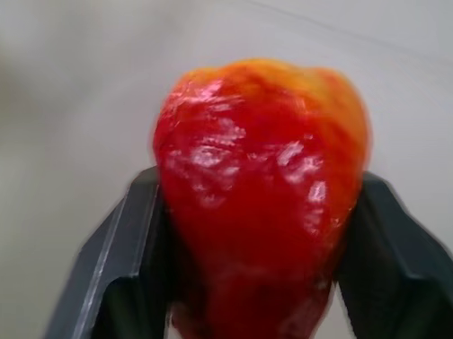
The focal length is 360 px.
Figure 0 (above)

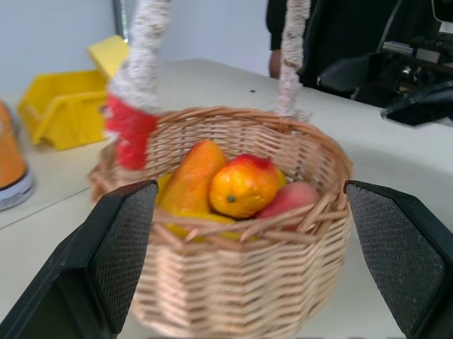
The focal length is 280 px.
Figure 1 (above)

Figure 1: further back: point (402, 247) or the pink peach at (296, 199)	pink peach at (296, 199)
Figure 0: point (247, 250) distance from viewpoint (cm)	6.4
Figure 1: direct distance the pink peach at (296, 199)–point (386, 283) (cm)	14.7
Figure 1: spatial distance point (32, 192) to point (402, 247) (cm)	36.4
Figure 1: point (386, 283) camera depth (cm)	7.8
